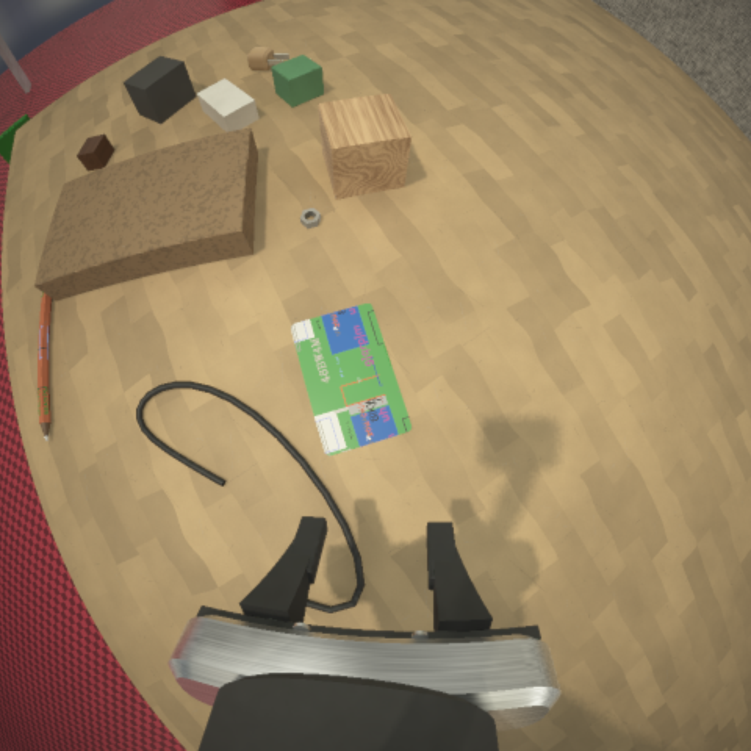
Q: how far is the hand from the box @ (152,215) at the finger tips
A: approx. 0.247 meters
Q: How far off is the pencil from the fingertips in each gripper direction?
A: left 0.262 meters, up 0.046 meters, forward 0.070 meters
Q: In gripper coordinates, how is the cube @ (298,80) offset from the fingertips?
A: left 0.085 meters, up 0.259 meters, forward 0.214 meters
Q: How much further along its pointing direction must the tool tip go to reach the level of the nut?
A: approx. 0.161 meters
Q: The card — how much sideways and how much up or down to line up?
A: left 0.023 meters, up 0.027 meters
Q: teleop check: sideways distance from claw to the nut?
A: left 0.059 meters
